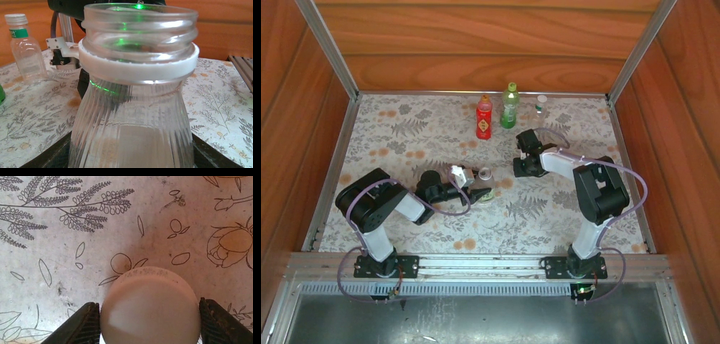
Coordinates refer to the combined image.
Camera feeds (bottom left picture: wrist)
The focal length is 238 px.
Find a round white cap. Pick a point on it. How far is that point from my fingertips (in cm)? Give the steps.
Where the fingertips would meet: pixel (150, 312), depth ≈ 9.6 cm
Round white cap: pixel (150, 319), depth ≈ 8.7 cm
Ahead = object depth - fingertip depth = 8.7 - 9.6 = -0.9 cm
Right of the fingertips ≈ 0.0 cm
Down from the fingertips ≈ 0.0 cm
Total distance = √(ahead² + right² + down²) = √((-0.9)² + 0.0² + 0.0²) = 0.9 cm
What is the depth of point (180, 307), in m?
0.087
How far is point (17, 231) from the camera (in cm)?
10.5
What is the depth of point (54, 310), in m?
0.108
